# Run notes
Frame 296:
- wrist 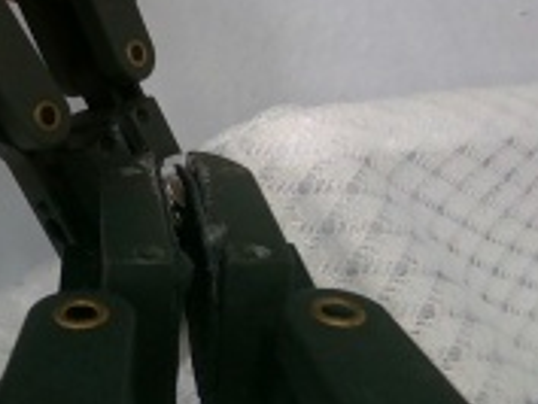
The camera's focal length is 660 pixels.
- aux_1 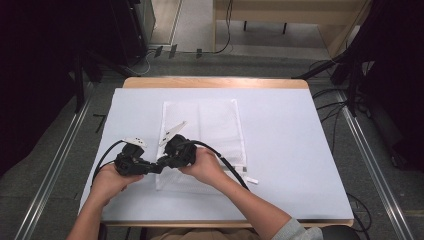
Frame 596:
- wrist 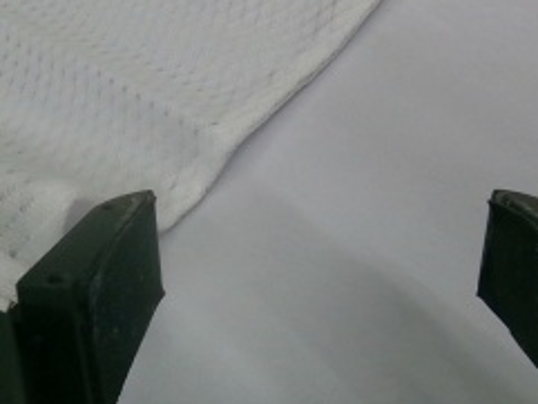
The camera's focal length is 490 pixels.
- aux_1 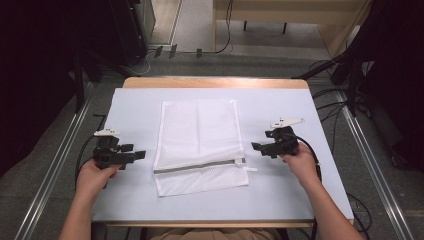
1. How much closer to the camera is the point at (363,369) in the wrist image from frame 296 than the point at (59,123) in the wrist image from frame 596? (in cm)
10.9 cm.
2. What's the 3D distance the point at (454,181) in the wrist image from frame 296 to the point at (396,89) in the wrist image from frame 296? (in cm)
3.0 cm.
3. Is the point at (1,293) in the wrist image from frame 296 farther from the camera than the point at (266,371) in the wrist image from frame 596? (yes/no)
Yes.
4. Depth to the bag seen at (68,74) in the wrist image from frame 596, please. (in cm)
18.6 cm.
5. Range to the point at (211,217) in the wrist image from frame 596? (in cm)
15.7 cm.
